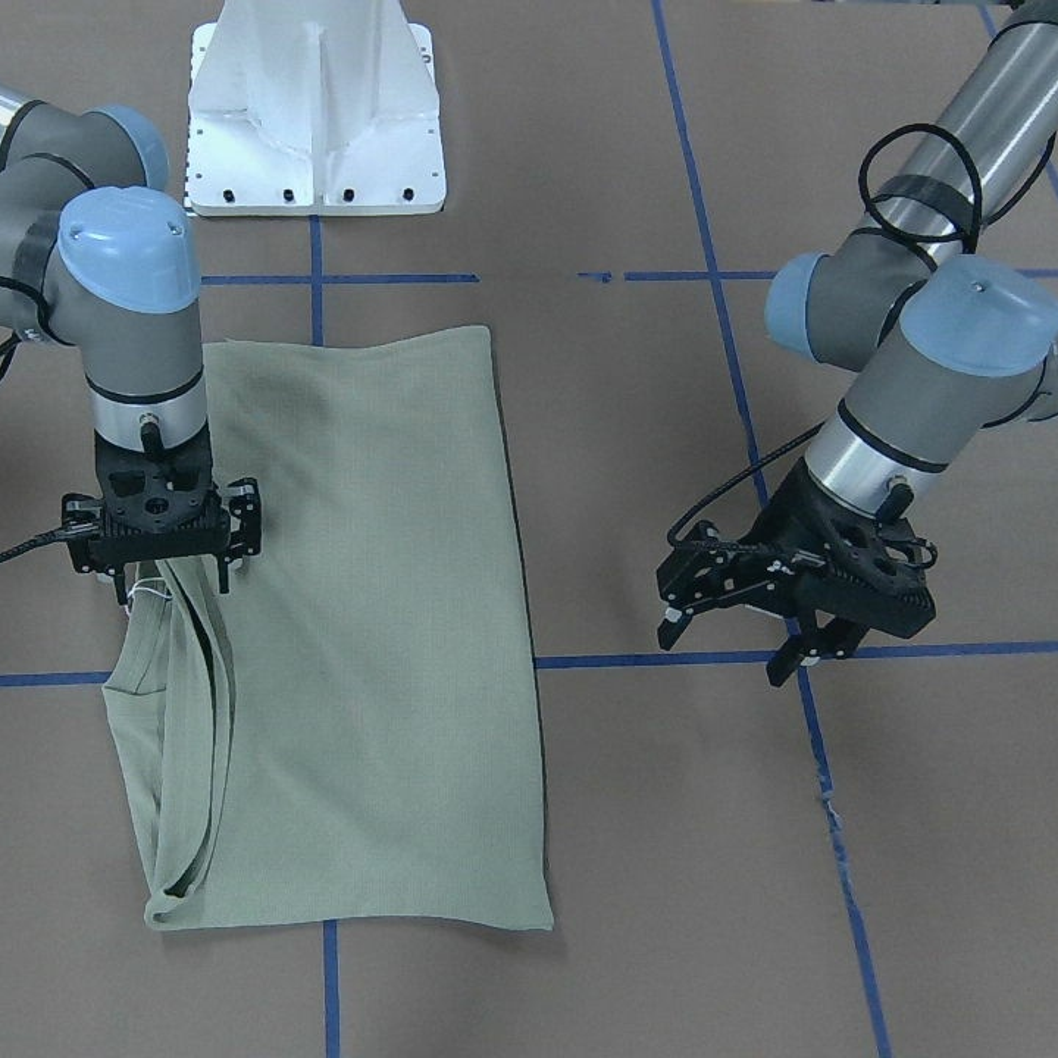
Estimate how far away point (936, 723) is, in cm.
84.2
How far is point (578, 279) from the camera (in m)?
1.01
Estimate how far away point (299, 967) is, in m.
0.74
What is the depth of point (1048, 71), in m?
0.73
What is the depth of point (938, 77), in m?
1.16
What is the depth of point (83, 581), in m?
0.85
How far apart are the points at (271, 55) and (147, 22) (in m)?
0.28
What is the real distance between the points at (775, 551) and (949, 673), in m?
0.30
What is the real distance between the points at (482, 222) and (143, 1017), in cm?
78.3
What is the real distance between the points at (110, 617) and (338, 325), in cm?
35.2
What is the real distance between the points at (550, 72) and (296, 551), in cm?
64.5
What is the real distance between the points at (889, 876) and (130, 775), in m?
0.59
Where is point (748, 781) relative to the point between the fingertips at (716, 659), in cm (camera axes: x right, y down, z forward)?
4.1, 10.3, 4.7
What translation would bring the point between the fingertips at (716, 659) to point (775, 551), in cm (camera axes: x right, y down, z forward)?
0.9, -8.2, -9.2
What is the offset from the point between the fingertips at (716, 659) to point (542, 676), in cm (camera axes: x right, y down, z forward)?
-12.0, 2.3, 7.2
